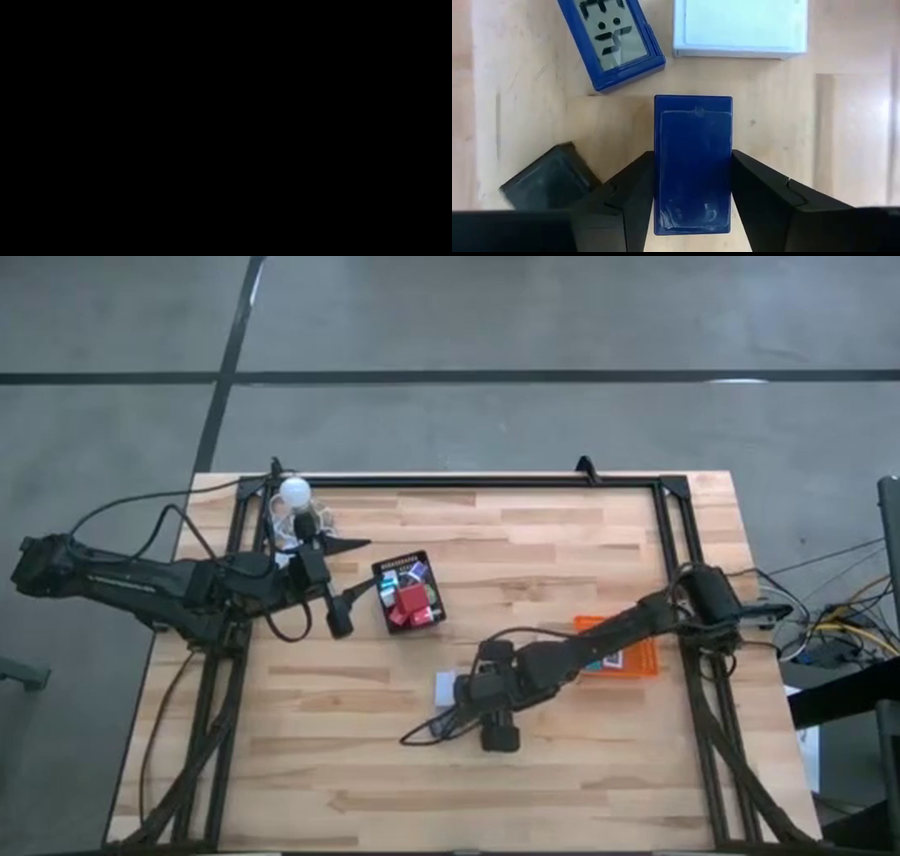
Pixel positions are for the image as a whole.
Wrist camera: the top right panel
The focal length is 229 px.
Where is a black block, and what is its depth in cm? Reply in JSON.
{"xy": [549, 178], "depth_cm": 10.3}
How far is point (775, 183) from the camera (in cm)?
7.2
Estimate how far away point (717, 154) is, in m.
0.100
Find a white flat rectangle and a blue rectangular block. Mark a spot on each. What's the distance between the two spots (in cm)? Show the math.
White flat rectangle: at (739, 28), depth ≈ 10.4 cm
Blue rectangular block: at (692, 164), depth ≈ 9.9 cm
Difference across the image ≈ 6.5 cm
Depth difference = 10.4 − 9.9 = 0.5 cm
Straight-line distance = √(difference across the image² + depth difference²) = √(6.5² + 0.5²) = 6.5 cm
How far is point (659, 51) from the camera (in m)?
0.105
